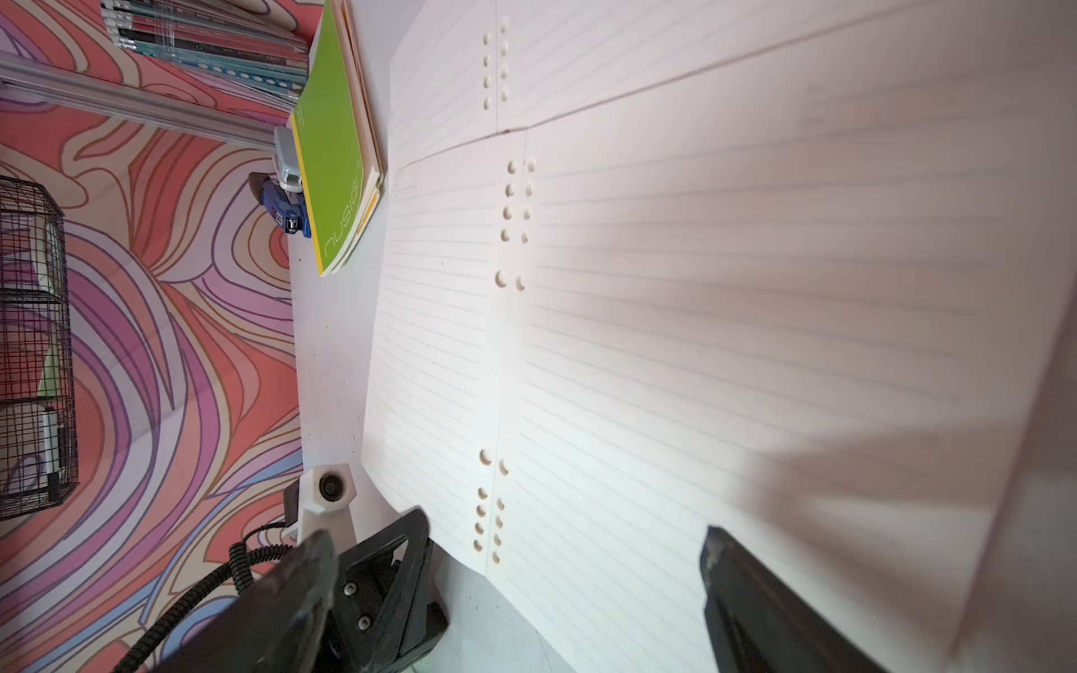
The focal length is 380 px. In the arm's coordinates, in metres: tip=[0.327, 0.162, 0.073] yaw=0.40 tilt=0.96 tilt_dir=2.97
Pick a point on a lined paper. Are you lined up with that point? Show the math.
Lined paper: at (729, 303)
Where the gripper would land, going straight down: (649, 491)
Gap right in the picture ≈ 0.026 m
Gap up in the picture ≈ 0.059 m
Picture right, in the arm's axes = (cos(yaw), sin(yaw)) = (cos(0.40), sin(0.40)) = (0.921, 0.389)
Picture up, in the arm's axes = (-sin(yaw), cos(yaw)) = (-0.389, 0.921)
Move = gap right × picture right + gap up × picture up = 0.026 × (0.921, 0.389) + 0.059 × (-0.389, 0.921) = (0.001, 0.064) m
Target = tip + move = (0.327, 0.162) + (0.001, 0.064) = (0.328, 0.226) m
Length of the move = √(0.001² + 0.064²) = 0.064 m
Lined up (within 0.02 m)? 0.064 ≥ 0.02, so no
